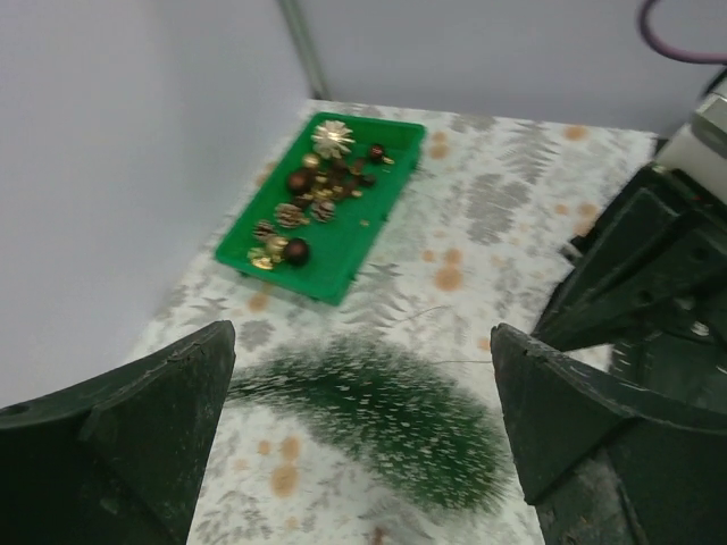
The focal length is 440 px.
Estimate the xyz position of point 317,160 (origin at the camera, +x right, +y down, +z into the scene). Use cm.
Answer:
(-9.2, -22.4, 85.5)

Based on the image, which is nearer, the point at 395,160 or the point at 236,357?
the point at 236,357

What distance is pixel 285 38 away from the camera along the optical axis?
914mm

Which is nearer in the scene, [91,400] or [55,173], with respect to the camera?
[91,400]

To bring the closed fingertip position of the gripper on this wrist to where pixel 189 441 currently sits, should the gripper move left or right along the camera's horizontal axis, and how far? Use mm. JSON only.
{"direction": "left", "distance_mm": 43}

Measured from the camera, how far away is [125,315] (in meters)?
0.732

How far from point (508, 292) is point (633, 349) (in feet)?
0.570

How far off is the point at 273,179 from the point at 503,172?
415mm

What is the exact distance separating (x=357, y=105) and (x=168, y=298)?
56.6 centimetres

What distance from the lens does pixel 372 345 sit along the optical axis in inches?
25.71

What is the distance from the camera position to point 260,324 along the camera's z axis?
72.0 centimetres

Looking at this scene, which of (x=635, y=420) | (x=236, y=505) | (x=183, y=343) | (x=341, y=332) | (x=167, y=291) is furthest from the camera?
(x=167, y=291)

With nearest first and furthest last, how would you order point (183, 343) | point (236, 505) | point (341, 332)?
point (183, 343) → point (236, 505) → point (341, 332)

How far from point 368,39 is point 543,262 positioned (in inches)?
22.02

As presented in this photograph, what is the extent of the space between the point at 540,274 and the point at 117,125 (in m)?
0.657

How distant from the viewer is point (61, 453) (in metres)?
0.066

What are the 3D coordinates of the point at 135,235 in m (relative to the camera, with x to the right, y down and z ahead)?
(-0.372, -0.067, 0.713)

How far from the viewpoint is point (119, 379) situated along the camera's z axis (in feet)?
0.304

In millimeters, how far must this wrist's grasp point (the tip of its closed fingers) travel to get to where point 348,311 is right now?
546

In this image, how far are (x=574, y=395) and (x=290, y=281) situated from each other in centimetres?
60.9

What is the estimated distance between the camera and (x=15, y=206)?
550 mm

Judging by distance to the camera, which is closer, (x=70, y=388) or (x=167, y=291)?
(x=70, y=388)

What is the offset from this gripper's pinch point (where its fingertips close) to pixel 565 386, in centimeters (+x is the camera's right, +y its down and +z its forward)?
(4.4, 0.4, -5.6)

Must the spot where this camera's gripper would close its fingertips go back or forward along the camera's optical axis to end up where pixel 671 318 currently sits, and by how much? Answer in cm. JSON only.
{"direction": "forward", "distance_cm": 10.3}

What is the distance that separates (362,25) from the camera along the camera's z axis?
84.8cm

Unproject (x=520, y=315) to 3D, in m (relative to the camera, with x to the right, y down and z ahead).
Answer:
(0.219, 0.054, 0.622)

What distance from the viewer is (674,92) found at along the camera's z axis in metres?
0.712
